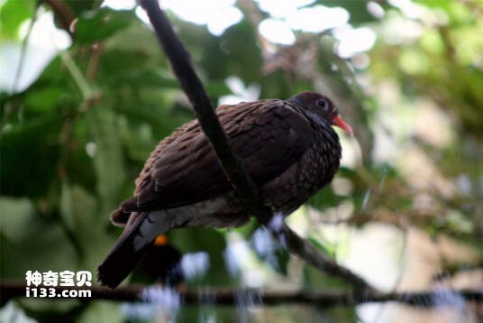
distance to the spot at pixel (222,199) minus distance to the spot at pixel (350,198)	-162 millimetres
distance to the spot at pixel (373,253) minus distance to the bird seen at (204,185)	254 millimetres
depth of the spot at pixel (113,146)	1048 millimetres
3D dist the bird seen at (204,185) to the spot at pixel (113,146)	122 millimetres
